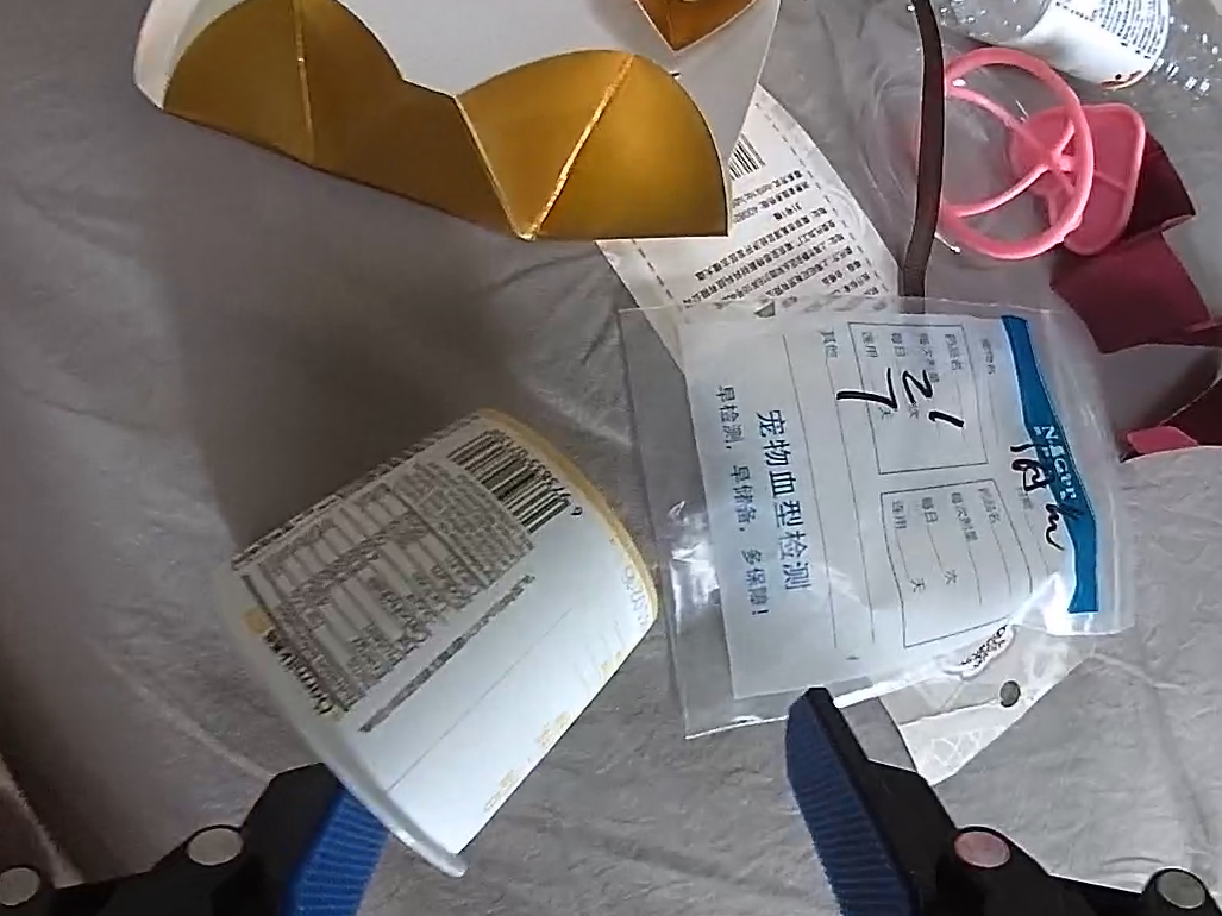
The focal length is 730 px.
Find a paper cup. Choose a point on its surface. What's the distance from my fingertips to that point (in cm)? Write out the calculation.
Where the fingertips would meet: pixel (602, 728), depth ≈ 12.9 cm
Paper cup: pixel (446, 612), depth ≈ 10.0 cm
Ahead = object depth − fingertip depth = 10.0 − 12.9 = -2.9 cm
Right of the fingertips ≈ -2.2 cm
Down from the fingertips ≈ -2.5 cm
Distance = √(ahead² + right² + down²) = √((-2.9)² + (-2.2)² + (-2.5)²) = 4.4 cm
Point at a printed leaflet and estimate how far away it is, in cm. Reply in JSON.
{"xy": [768, 207], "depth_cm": 16.9}
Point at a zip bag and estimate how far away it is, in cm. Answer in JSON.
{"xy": [898, 504], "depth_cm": 17.1}
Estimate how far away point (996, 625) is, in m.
0.17
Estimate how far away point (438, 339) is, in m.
0.15
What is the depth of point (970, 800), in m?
0.18
